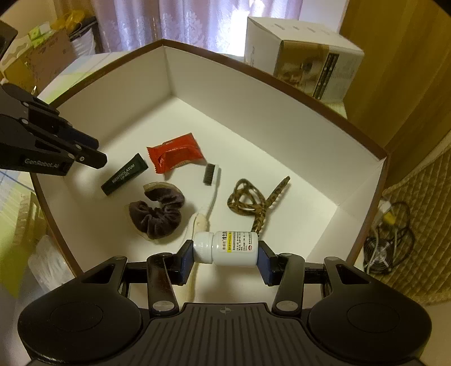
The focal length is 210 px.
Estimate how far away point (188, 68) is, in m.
0.266
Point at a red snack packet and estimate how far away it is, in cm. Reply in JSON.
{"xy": [177, 151], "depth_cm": 26.0}
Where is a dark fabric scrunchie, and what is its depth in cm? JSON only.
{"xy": [158, 223], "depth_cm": 20.9}
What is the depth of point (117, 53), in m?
0.458
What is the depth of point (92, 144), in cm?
19.3
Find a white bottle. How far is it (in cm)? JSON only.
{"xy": [221, 248], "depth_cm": 13.1}
